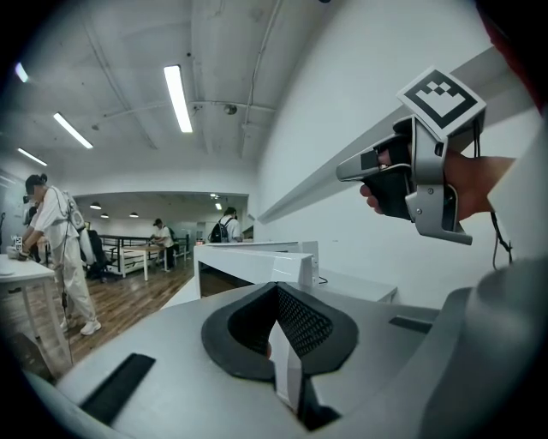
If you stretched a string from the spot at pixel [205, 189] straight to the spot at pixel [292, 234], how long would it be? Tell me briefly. About 233 cm.
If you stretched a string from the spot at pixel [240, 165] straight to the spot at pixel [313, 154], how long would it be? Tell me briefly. About 261 cm.
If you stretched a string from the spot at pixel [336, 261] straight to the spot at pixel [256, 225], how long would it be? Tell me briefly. About 242 cm.
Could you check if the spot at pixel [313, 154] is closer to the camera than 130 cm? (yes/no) Yes.
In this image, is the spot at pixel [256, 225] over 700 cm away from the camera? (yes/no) No.
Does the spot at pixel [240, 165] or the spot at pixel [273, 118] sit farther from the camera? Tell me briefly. My answer is the spot at pixel [240, 165].
